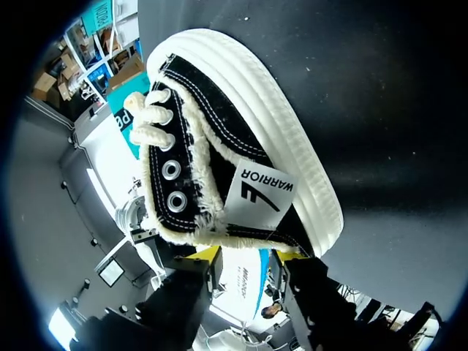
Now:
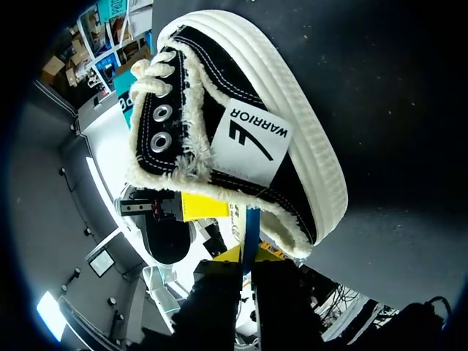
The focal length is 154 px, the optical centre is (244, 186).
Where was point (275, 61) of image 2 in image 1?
[277, 101]
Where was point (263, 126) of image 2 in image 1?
[272, 183]
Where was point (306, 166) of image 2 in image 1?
[307, 210]
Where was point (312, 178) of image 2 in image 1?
[313, 218]
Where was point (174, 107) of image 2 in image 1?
[182, 164]
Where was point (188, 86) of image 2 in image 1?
[192, 140]
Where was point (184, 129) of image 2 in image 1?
[196, 188]
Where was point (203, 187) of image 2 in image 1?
[222, 240]
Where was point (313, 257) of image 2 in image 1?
hidden
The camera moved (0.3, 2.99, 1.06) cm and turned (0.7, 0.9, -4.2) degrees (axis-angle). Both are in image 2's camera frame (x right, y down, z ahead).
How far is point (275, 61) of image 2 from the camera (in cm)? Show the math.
Match in image 1: (277, 101)
Lens distortion: too large to triangulate
Estimated depth ≈ 7.0 cm
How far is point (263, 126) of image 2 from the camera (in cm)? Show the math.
Match in image 1: (272, 183)
Lens distortion: small
Corrected for the turn = (272, 183) rotated by (-0.7, -0.9, 4.2) degrees = (270, 187)
Shift in y = 187 - 126 = 61 px
Pixels from centre = 187 - 186 = 1 px
Depth = (focal length * move down - pixels from centre * move ahead) / shift = (154 * 2.99 - 1 * 1.06) / 61 = (460.46 - 1.06) / 61 = 459.4 / 61 = 7.5 cm
